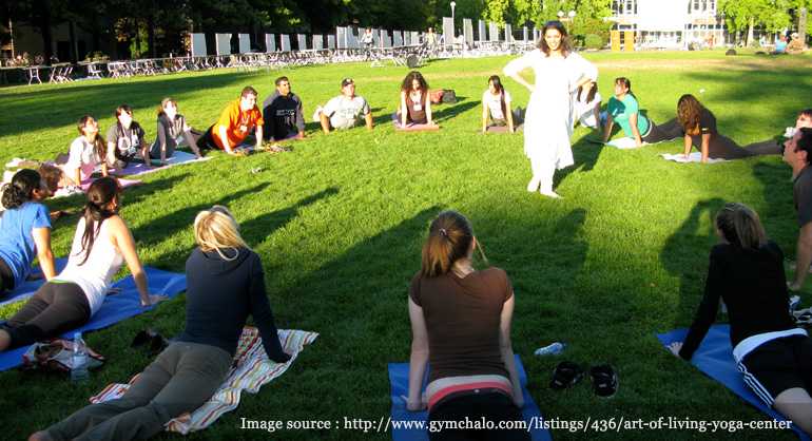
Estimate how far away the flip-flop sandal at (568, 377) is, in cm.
444.9
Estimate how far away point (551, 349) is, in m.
4.88
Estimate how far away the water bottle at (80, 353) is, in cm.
477.7
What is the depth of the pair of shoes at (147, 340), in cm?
516.0
